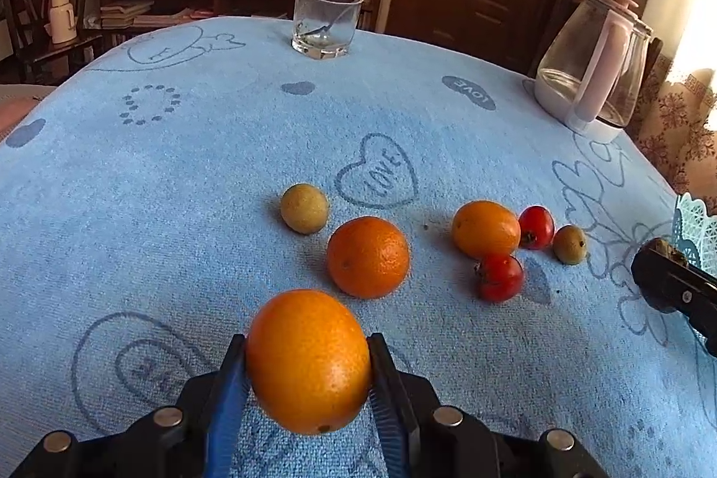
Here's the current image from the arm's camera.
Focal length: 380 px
To close the gap between the dark fruit at (536, 225) and the orange at (306, 345) by moving only the orange at (306, 345), which way should the arm slide it in the image, right or left?
A. left B. right
Answer: B. right
Taking horizontal pixel position as a number rising toward the right, does the dark fruit at (536, 225) score higher than the orange at (306, 345)?
A. yes B. no
Answer: A. yes
If a horizontal line swept up the image from its bottom edge, which would it touch first, the small brown fruit at (567, 242) or the orange at (306, 345)?
A. the orange B. the small brown fruit
Answer: A. the orange
Compared with the orange at (306, 345), does the small brown fruit at (567, 242) need the focus ring turned more toward infinity?
A. yes B. no
Answer: A. yes
